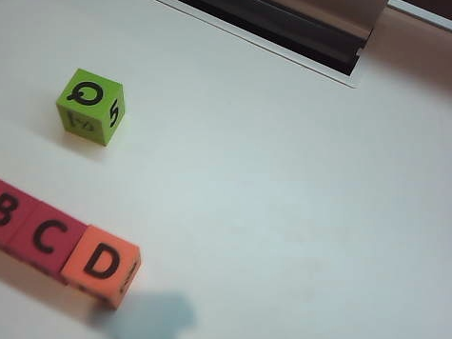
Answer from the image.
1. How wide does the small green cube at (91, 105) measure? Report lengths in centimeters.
7.2
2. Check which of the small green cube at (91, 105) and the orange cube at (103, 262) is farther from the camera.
small green cube
